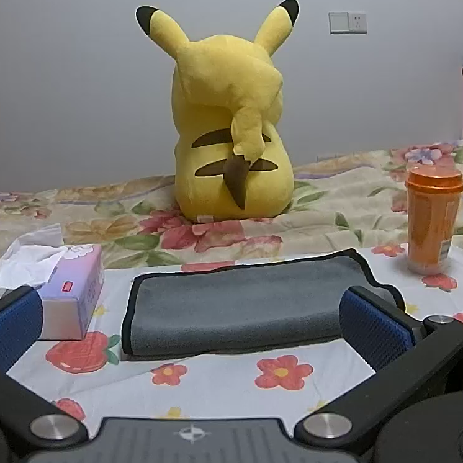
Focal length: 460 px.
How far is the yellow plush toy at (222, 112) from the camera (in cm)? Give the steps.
Real size ≈ 35.4 cm
Endpoints: (218, 35), (228, 218)
Apparent size = √((228 - 218)² + (218 - 35)²) = 183 px
Distance = focal length × real size / apparent size = 460 × 35.4 / 183 = 89.0 cm
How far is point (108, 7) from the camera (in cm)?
175.0
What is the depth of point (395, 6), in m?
1.79
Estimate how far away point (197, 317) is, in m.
0.49
